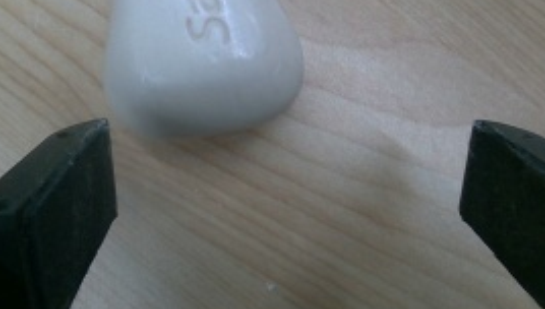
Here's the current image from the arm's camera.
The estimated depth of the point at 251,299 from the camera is 128 millimeters.
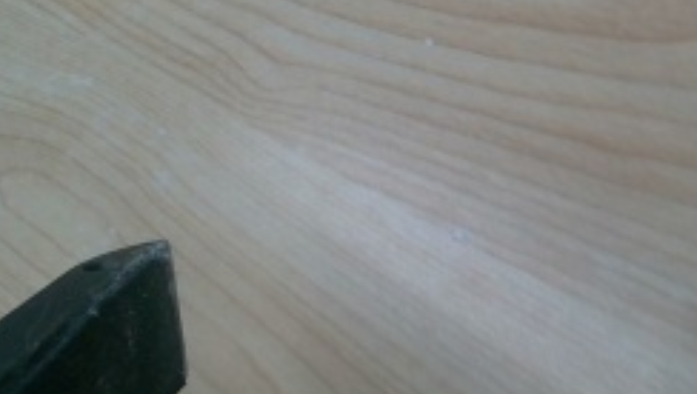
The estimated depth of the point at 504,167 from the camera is 128 millimeters.
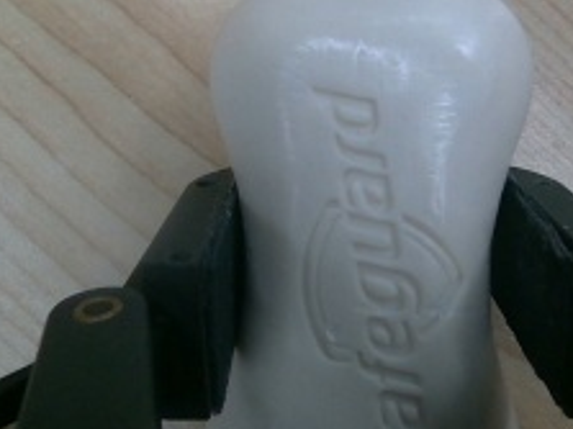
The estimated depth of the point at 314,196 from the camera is 77 millimeters.
